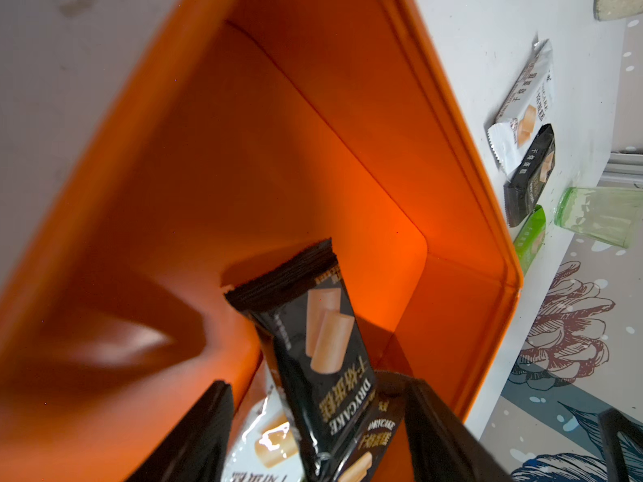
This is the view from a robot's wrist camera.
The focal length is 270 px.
**How much distance separates the camera from point 55,198 (m)? Digits only.**
0.069

**How far do you reckon point 55,198 is from point 519,404 (m)? Digits only.**
0.738

**closer one? point 519,404 / point 450,135**
point 450,135

**I'd like to know which is nearer the camera: point 75,72 or point 266,427.**
point 75,72

**If I'm looking through this camera, how far away is point 143,227 (m)? Digits only.**
0.082

